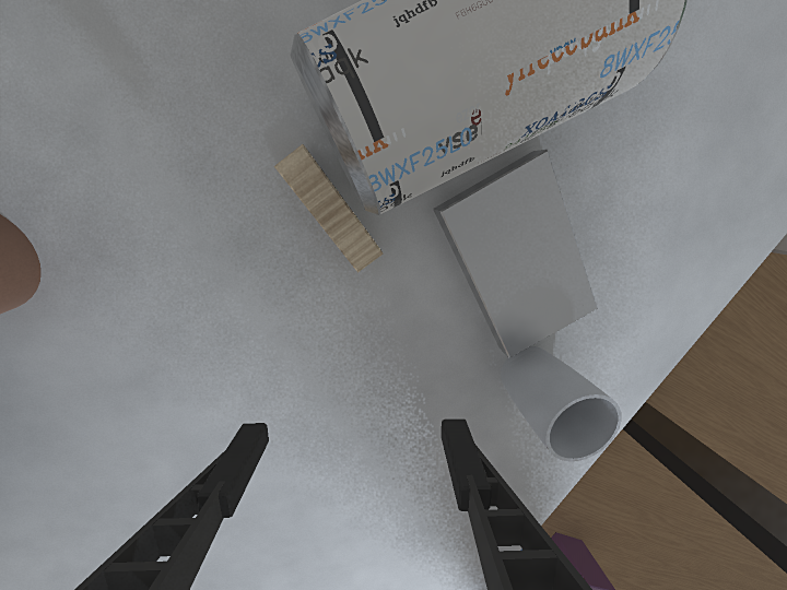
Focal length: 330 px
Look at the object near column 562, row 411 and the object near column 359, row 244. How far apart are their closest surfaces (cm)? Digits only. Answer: 11
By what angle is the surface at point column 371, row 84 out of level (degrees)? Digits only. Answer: 10
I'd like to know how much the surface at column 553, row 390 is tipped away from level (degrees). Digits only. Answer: 89
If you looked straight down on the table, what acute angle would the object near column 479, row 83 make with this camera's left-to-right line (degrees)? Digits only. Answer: 25
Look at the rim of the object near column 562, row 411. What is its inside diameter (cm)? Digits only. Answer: 4
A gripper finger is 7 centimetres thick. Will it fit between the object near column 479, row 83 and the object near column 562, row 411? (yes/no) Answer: Yes
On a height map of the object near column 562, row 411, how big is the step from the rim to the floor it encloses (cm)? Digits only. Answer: 5
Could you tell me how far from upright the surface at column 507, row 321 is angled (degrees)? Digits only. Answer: 90
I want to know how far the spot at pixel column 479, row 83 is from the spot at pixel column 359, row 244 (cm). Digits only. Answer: 9
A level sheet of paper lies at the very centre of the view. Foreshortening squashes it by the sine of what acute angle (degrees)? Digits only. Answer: 69
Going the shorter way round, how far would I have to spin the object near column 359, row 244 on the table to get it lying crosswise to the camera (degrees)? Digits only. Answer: 55
